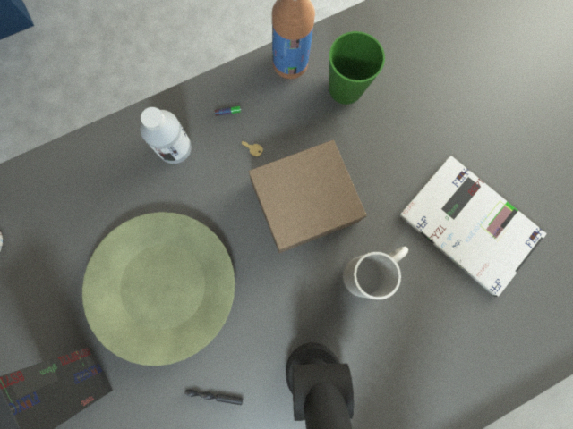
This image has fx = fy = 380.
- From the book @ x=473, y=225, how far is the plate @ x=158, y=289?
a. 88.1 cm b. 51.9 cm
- b
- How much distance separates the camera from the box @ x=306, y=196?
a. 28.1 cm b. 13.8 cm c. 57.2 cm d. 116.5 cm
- c
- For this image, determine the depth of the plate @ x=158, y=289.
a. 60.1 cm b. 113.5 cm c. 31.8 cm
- a
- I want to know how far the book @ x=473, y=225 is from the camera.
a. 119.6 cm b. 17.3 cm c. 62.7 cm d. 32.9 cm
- c
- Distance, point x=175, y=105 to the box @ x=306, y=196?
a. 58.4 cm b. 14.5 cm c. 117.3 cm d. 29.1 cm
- d
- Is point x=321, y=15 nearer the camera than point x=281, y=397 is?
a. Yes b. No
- b
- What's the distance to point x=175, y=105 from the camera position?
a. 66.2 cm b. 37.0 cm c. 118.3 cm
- a
